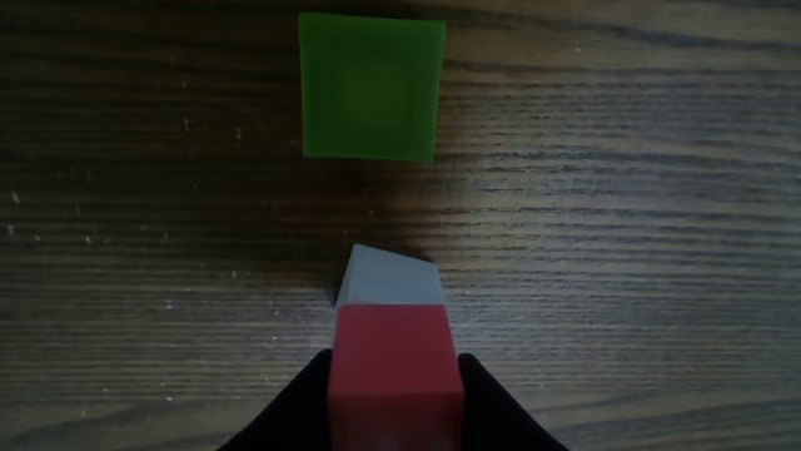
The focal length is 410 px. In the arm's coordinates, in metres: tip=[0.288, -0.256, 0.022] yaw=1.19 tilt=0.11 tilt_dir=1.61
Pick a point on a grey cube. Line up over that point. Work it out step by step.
Grey cube: pixel (391, 278)
Where the gripper would land: (392, 376)
Offset right in the image ≈ 0.001 m
Offset up in the image ≈ 0.014 m
Image right, in the arm's axes = (cos(yaw), sin(yaw)) = (cos(1.19), sin(1.19)) = (0.372, 0.928)
Image up, in the arm's axes = (-sin(yaw), cos(yaw)) = (-0.928, 0.372)
Move = offset right × image right + offset up × image up = 0.001 × (0.372, 0.928) + 0.014 × (-0.928, 0.372) = (-0.013, 0.006) m
New position = tip + move = (0.288, -0.256) + (-0.013, 0.006) = (0.275, -0.250) m
Distance to move = √((-0.013)² + 0.006²) = 0.014 m
Already lined up (within 0.02 m)? 0.014 < 0.02, so yes
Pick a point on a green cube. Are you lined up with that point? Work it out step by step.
Green cube: pixel (373, 85)
Where the gripper would land: (392, 376)
Offset right in the image ≈ -0.002 m
Offset up in the image ≈ 0.065 m
Image right, in the arm's axes = (cos(yaw), sin(yaw)) = (cos(1.19), sin(1.19)) = (0.372, 0.928)
Image up, in the arm's axes = (-sin(yaw), cos(yaw)) = (-0.928, 0.372)
Move = offset right × image right + offset up × image up = -0.002 × (0.372, 0.928) + 0.065 × (-0.928, 0.372) = (-0.061, 0.022) m
New position = tip + move = (0.288, -0.256) + (-0.061, 0.022) = (0.227, -0.234) m
Distance to move = √((-0.061)² + 0.022²) = 0.065 m
Lined up (within 0.02 m)? 0.065 ≥ 0.02, so no
